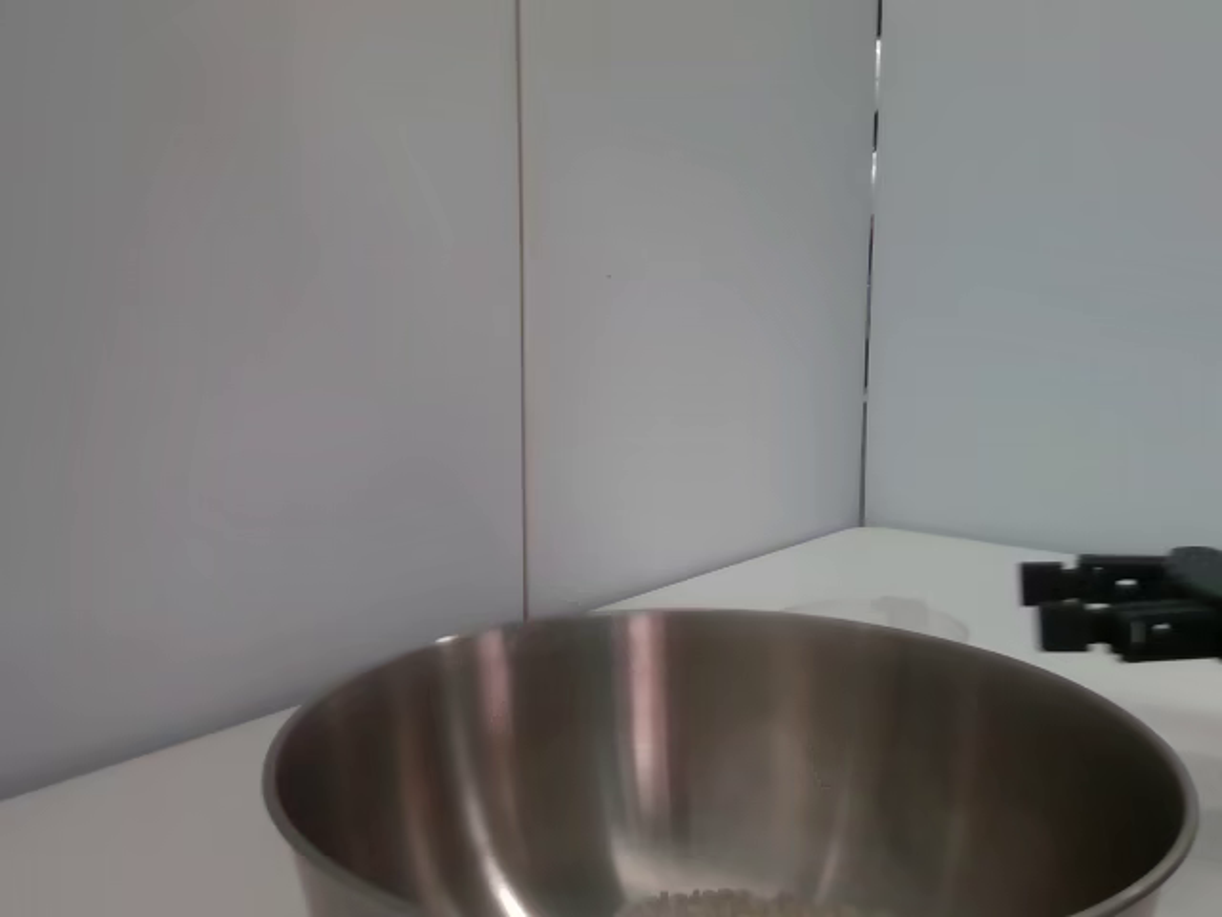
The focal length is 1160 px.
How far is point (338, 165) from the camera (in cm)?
55.4
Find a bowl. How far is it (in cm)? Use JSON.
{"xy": [562, 765], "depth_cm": 36.1}
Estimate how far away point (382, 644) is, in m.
0.607
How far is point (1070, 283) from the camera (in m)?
0.830
